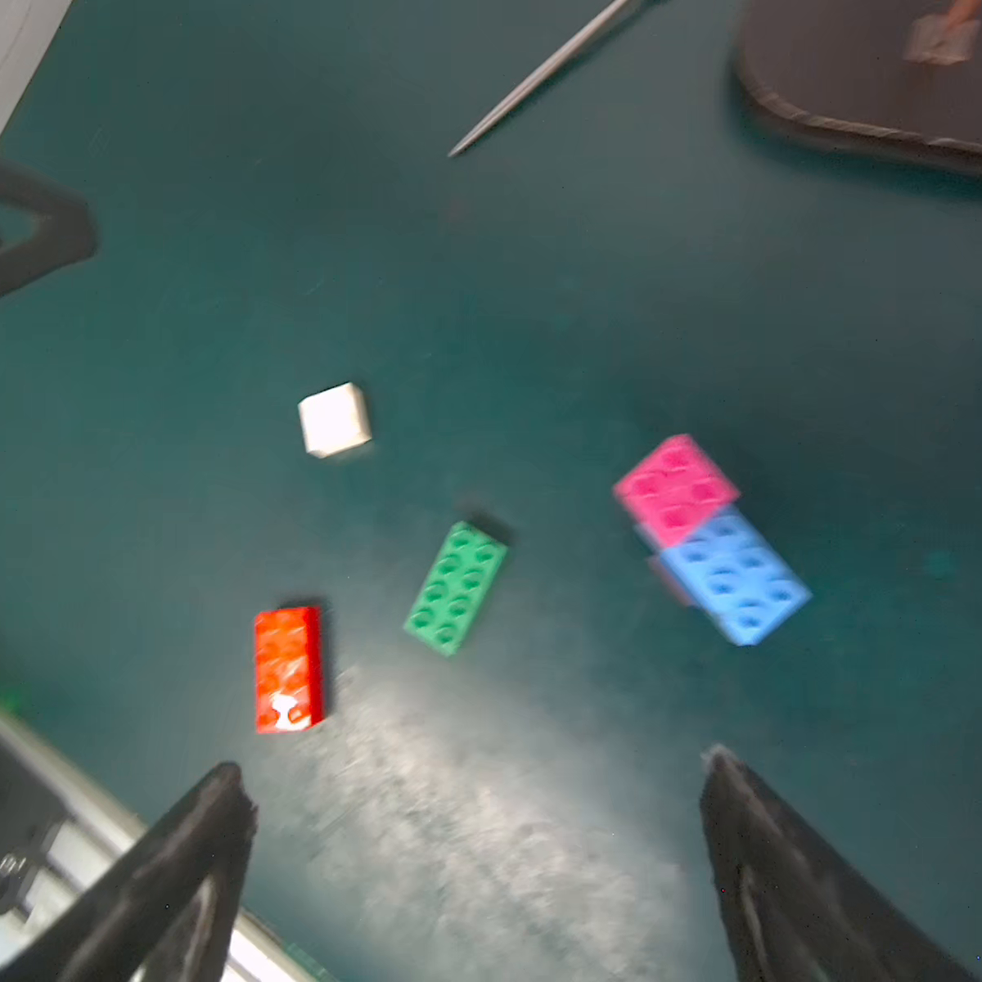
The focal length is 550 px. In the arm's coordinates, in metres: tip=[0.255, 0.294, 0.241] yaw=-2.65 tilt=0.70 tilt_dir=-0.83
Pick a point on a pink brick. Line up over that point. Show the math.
Pink brick: at (677, 488)
Where the gripper would land: (546, 667)
Gap right in the picture ≈ 0.061 m
Gap up in the picture ≈ 0.076 m
Picture right, in the arm's axes = (cos(yaw), sin(yaw)) = (cos(-2.65), sin(-2.65)) = (-0.882, -0.472)
Picture up, in the arm's axes = (-sin(yaw), cos(yaw)) = (0.472, -0.882)
Move = gap right · picture right + gap up · picture up = 0.061 · (-0.882, -0.472) + 0.076 · (0.472, -0.882) = (-0.018, -0.096) m
Goal = tip + move = (0.255, 0.294) + (-0.018, -0.096) = (0.237, 0.198) m
Length of the move = √((-0.018)² + (-0.096)²) = 0.098 m
Already lined up (within 0.02 m)? 0.098 ≥ 0.02, so no
